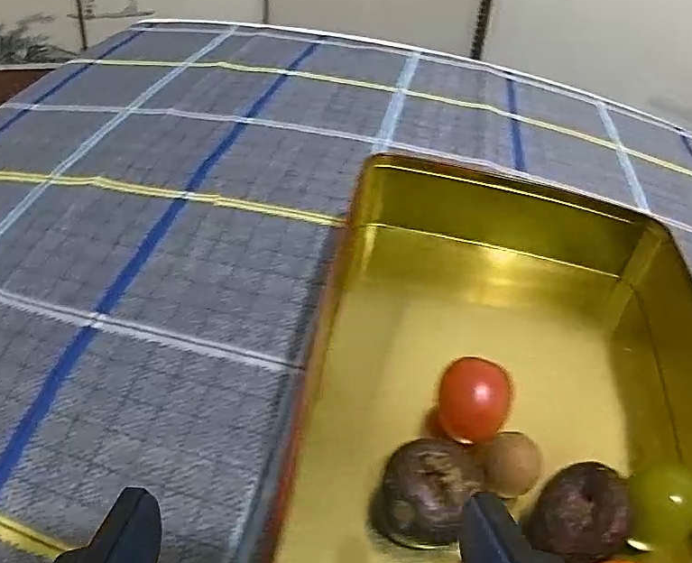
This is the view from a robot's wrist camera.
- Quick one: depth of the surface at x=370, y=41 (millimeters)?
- 577 millimeters
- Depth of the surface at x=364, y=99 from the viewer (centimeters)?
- 45.3 centimeters
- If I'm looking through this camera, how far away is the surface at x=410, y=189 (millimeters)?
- 293 millimeters
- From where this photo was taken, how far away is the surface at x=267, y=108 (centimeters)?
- 42.4 centimeters
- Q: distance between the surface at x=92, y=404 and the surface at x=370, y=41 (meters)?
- 0.504 meters
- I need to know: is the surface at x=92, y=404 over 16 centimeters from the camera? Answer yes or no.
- yes
